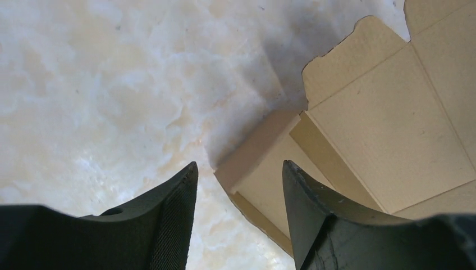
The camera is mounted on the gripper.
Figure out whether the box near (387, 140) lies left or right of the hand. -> right
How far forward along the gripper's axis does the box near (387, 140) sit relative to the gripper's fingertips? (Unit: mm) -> 59 mm
